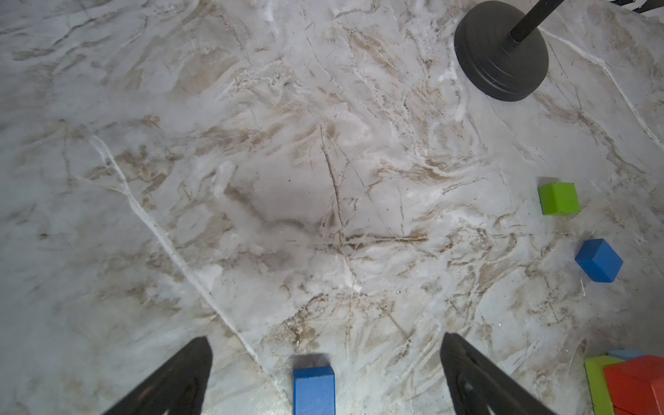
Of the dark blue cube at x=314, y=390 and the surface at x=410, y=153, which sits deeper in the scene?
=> the surface at x=410, y=153
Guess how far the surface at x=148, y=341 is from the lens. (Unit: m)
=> 0.165 m
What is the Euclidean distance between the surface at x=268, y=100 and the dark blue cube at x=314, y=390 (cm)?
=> 22.4 cm
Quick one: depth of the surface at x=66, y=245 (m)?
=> 0.166 m
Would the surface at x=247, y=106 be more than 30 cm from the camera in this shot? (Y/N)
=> N
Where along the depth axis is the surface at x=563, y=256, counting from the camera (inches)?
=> 9.7 in
